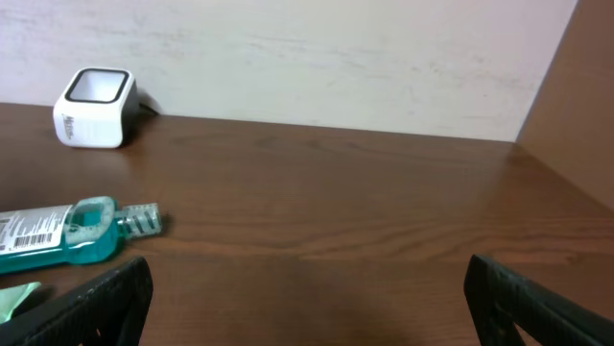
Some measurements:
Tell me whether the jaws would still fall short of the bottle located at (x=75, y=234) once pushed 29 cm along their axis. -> no
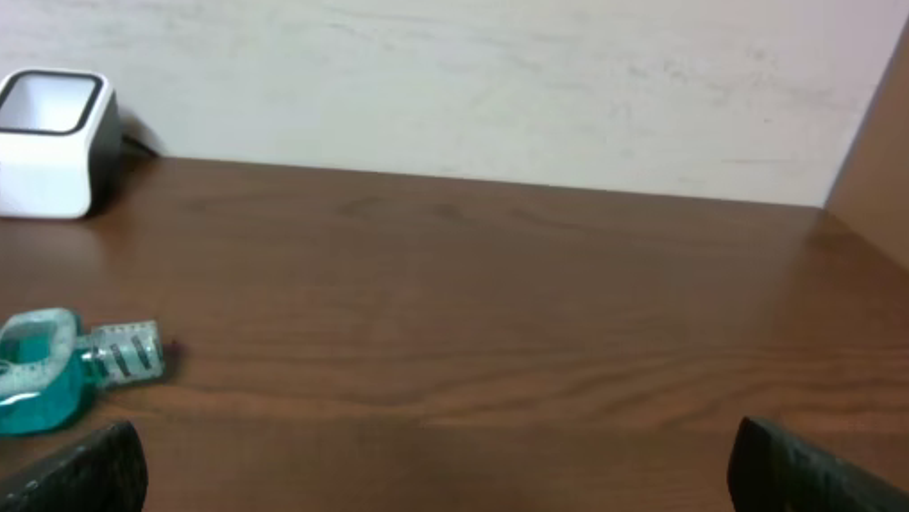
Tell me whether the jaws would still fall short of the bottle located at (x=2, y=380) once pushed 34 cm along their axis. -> no
